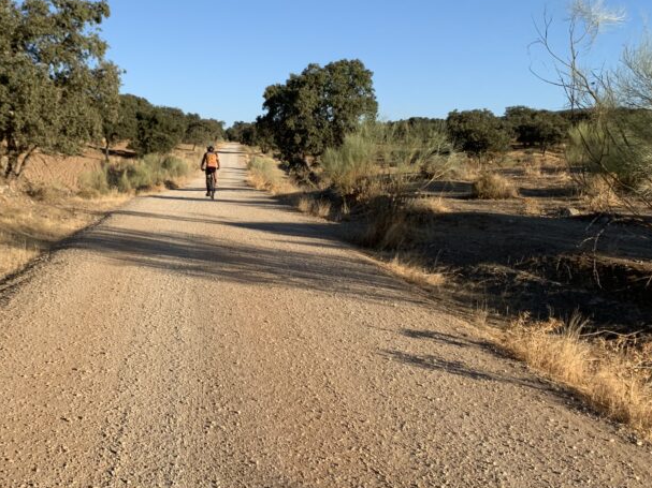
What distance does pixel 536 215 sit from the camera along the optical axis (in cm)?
1648

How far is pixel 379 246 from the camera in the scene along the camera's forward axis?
531 inches

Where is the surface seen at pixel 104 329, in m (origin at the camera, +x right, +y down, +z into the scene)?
(-2.05, 0.80, 5.82)

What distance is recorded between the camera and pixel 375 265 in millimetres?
10913

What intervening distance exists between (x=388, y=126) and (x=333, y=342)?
17019 millimetres

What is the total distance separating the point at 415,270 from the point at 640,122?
156 inches

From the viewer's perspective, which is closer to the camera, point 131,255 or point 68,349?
point 68,349

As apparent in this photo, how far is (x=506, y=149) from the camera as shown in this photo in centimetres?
3993

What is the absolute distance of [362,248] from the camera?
1340 cm

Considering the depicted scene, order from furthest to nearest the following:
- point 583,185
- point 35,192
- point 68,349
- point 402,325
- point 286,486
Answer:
point 35,192 → point 583,185 → point 402,325 → point 68,349 → point 286,486

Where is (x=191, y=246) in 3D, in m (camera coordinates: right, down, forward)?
(-2.36, 0.03, 11.10)

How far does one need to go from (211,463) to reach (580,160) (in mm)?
12750

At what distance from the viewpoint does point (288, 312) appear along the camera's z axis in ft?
23.0

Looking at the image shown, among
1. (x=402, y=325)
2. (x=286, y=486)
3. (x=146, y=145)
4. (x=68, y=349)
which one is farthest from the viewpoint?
(x=146, y=145)

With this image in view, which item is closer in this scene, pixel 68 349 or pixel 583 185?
pixel 68 349

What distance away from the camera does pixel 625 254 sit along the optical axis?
10.6m

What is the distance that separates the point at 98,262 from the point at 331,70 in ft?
85.3

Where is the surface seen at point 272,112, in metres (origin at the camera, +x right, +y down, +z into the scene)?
(-3.04, -7.42, 35.67)

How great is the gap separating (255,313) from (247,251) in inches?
164

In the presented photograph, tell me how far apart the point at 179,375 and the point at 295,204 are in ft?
58.1

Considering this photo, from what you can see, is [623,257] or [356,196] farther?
[356,196]

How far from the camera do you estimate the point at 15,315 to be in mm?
6037

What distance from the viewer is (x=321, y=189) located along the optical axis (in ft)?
90.0
